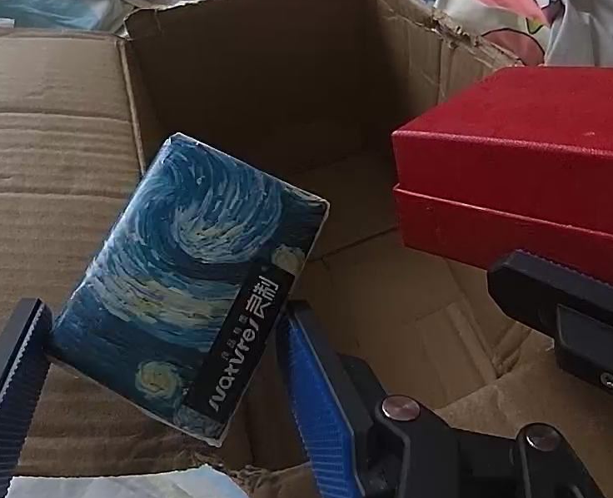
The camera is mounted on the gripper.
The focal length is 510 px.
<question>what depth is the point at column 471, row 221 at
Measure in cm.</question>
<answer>About 12.0 centimetres</answer>
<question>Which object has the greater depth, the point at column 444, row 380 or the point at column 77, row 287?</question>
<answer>The point at column 444, row 380</answer>
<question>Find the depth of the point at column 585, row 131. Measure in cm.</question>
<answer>About 9.7 centimetres</answer>
